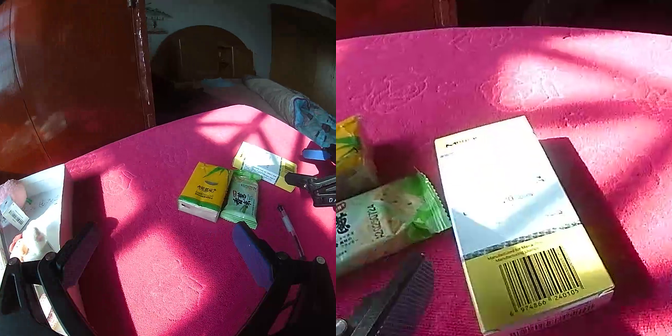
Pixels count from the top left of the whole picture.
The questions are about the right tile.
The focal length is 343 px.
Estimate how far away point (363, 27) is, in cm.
33.3
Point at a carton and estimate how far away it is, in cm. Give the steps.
Location: (519, 219)
Opposite edges: (457, 245), (572, 204)
Span in the image = sqrt((572 - 457)^2 + (245 - 204)^2) = 122 px
Physical span ≈ 5.5 cm
Depth = focal length * physical span / span in the image = 343 * 5.5 / 122 = 15.5 cm
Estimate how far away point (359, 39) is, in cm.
33.1
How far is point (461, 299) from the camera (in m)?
0.146
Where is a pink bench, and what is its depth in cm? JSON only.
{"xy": [670, 118], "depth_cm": 23.5}
